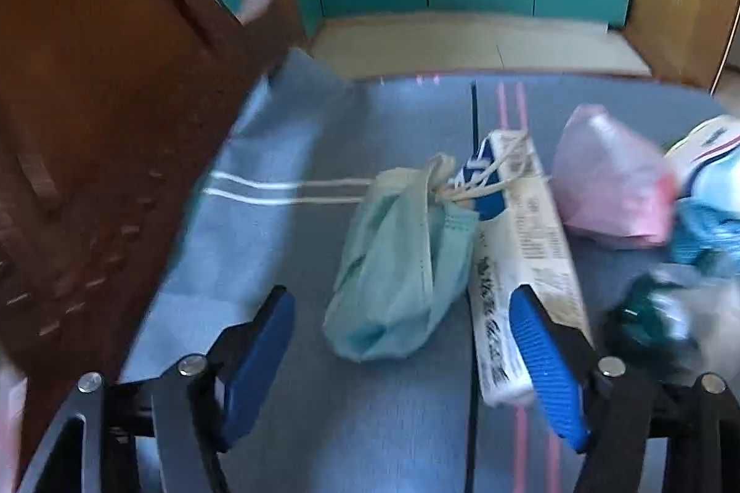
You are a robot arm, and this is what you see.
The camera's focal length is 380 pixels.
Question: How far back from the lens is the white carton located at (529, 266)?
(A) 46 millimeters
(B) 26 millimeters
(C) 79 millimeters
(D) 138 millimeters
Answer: D

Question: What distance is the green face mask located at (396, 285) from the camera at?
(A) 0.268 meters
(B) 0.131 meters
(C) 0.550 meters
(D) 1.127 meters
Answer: B

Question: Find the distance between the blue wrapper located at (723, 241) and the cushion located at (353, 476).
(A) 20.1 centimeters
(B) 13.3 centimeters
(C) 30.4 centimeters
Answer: A

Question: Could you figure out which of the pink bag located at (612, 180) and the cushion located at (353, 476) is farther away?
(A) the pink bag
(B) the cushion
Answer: A

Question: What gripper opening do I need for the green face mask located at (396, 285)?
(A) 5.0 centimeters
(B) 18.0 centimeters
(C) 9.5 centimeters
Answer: A

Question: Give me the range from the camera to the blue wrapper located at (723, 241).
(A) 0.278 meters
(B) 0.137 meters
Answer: B

